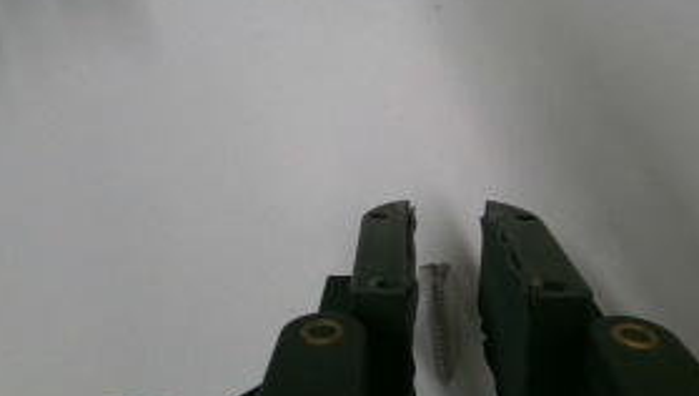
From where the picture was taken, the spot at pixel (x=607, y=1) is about 13.1 cm away.
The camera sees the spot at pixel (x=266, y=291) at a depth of 12.5 cm.
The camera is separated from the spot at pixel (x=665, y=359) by 6.0 cm.
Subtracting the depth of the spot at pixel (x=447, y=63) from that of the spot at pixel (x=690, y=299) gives -2.7 cm.
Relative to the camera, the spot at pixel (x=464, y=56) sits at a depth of 13.4 cm.
